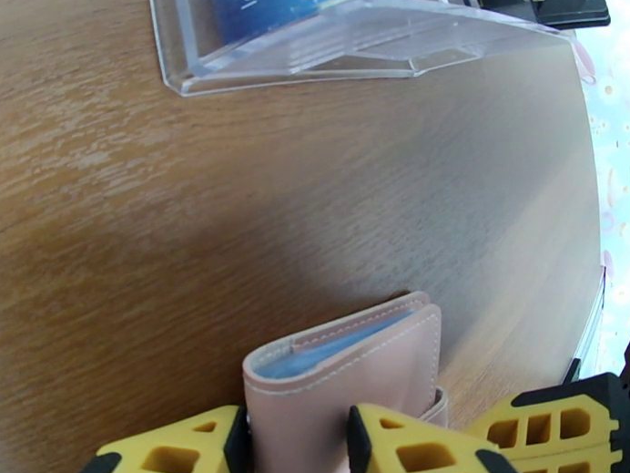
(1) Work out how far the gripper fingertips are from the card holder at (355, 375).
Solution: 1.6 cm
